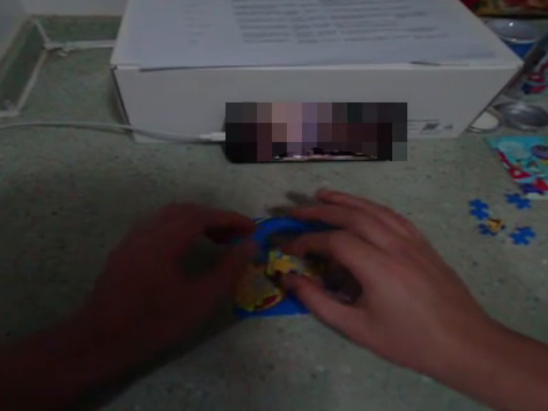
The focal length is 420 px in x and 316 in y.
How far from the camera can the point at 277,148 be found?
1.324 ft

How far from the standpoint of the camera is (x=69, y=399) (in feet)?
0.939

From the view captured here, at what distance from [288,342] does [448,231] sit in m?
0.184

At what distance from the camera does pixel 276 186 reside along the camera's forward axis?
1.308ft

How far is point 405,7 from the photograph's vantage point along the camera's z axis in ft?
1.297

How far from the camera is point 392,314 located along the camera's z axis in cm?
26.5

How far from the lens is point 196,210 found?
291 mm

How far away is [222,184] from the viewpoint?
0.394m

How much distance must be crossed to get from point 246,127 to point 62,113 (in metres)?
0.219

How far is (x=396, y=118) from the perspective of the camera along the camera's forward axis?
1.270ft

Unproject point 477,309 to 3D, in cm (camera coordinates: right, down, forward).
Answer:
(12.6, 8.1, 29.4)

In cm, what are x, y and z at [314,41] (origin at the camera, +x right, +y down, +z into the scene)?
(3.6, -19.0, 34.7)

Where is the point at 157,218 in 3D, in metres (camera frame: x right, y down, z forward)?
(-0.079, 0.010, 0.284)

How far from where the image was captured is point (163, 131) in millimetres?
381
